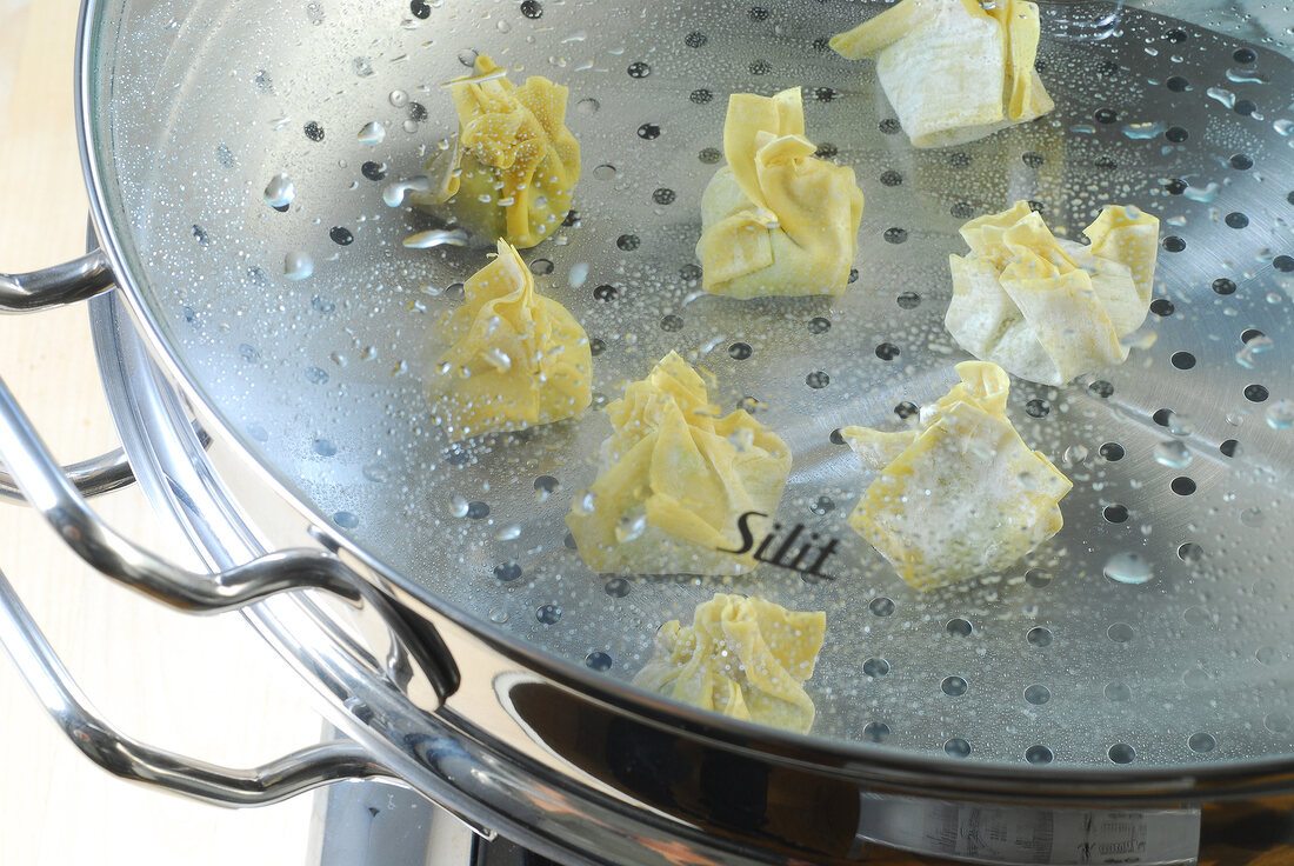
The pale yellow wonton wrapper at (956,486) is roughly 5 cm across.
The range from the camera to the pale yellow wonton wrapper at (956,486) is 45 cm.
